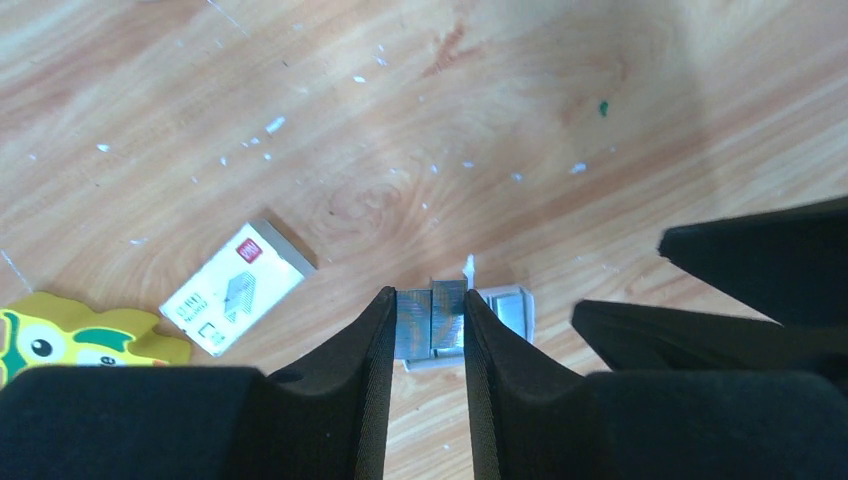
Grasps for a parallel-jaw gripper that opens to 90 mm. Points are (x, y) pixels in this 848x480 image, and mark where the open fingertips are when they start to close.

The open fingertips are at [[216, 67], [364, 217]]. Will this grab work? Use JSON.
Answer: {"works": false, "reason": "misses"}

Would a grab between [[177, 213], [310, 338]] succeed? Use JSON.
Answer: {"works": true}

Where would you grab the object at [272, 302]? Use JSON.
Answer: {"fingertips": [[195, 236], [287, 325]]}

